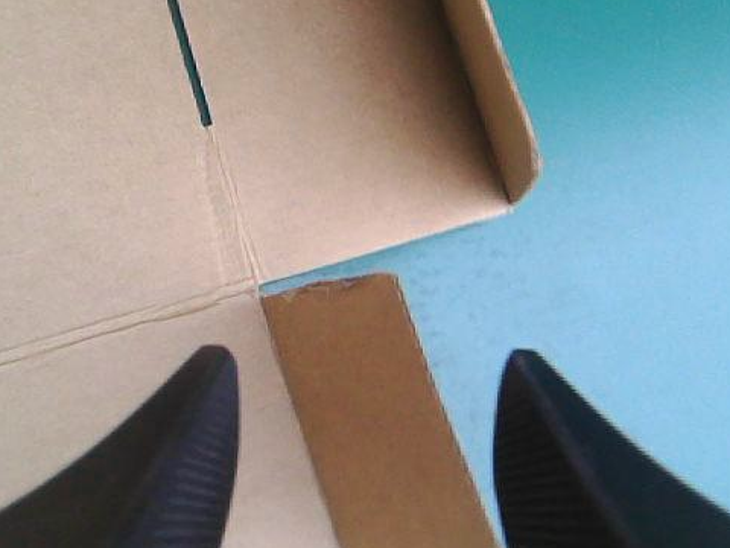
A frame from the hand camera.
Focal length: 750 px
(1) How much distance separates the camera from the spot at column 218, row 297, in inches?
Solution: About 10.2 inches.
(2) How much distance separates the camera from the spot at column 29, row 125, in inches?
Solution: About 9.6 inches.
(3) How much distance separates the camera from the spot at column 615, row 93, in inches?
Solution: About 13.1 inches.
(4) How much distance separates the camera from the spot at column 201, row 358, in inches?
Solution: About 4.4 inches.
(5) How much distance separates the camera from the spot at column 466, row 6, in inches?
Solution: About 11.6 inches.
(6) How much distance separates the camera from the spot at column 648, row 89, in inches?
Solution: About 13.4 inches.
